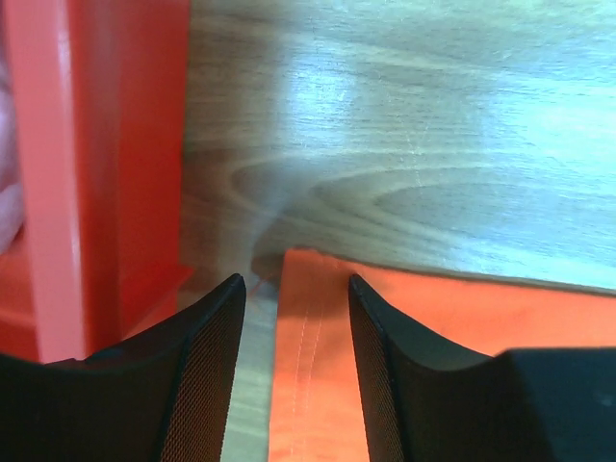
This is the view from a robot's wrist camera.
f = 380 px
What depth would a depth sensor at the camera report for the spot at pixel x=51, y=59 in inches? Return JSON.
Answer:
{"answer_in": 2.5}
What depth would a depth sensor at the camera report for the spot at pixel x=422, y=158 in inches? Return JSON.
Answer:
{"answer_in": 5.3}
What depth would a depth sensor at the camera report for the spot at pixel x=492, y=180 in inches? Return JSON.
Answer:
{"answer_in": 5.2}
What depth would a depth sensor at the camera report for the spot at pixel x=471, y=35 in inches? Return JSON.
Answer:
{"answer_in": 4.7}
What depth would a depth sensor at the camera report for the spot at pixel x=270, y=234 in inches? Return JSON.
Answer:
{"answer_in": 6.1}
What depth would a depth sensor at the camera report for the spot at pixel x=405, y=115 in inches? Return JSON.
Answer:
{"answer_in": 5.1}
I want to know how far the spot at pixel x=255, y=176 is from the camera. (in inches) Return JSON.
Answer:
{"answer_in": 5.8}
